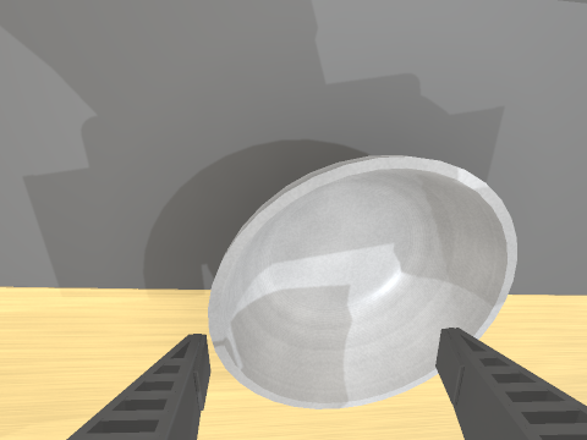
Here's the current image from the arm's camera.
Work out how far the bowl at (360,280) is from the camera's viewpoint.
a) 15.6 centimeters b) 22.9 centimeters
a) 15.6 centimeters
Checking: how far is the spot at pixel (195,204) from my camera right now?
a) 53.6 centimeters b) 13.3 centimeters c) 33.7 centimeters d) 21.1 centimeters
b) 13.3 centimeters
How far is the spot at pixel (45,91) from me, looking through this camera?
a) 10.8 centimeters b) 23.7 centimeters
a) 10.8 centimeters
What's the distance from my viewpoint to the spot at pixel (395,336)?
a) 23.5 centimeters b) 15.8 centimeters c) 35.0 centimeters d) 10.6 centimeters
b) 15.8 centimeters
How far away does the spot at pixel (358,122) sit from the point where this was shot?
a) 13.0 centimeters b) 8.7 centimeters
a) 13.0 centimeters
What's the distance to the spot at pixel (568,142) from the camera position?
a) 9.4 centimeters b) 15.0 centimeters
b) 15.0 centimeters
